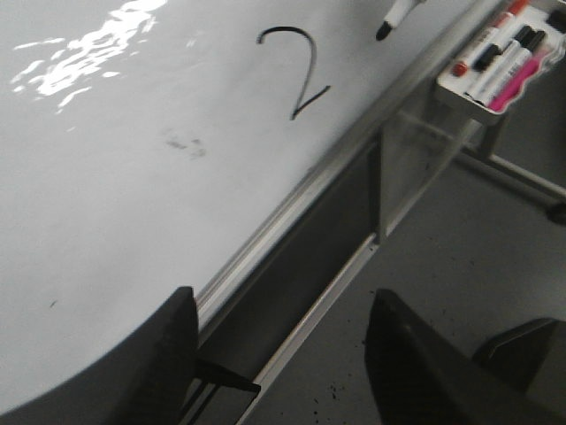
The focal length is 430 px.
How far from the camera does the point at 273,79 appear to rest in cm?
29.3

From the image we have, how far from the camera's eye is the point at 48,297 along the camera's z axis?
0.800 ft

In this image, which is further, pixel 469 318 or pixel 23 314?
pixel 469 318

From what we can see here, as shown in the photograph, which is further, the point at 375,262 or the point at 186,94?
the point at 375,262

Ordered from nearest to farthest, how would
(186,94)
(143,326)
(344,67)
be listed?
(143,326), (186,94), (344,67)

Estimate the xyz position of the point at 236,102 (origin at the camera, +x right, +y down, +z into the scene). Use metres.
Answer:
(-0.030, -0.060, 0.283)

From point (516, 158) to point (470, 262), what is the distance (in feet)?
1.09

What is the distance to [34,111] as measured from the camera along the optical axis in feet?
0.74

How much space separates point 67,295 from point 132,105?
113 mm

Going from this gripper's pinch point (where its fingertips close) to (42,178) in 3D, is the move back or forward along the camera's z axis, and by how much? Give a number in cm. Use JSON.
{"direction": "forward", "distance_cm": 11.6}

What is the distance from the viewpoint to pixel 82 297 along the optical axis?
0.834 ft

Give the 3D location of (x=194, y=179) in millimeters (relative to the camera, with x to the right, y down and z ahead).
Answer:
(-57, -10, 278)

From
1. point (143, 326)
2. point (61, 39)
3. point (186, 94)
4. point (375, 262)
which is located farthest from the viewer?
point (375, 262)

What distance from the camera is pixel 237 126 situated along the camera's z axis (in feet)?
0.94

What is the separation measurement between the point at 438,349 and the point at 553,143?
1.33m

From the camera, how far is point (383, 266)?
1137mm

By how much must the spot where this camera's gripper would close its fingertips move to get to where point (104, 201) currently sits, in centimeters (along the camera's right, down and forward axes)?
(-10.2, -2.9, 13.5)

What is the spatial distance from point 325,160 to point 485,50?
1.072 feet

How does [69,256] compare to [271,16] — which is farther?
[271,16]

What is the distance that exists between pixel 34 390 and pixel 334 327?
907 mm

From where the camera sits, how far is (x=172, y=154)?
267 mm

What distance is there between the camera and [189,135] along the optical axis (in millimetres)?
271

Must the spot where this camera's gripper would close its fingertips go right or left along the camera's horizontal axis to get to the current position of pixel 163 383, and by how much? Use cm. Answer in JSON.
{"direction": "left", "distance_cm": 2.3}

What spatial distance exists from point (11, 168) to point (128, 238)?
0.07 metres

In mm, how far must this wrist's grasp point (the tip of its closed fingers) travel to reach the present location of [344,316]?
1026

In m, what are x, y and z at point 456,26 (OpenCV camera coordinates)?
(0.145, -0.141, 0.369)

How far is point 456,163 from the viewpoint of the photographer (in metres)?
1.24
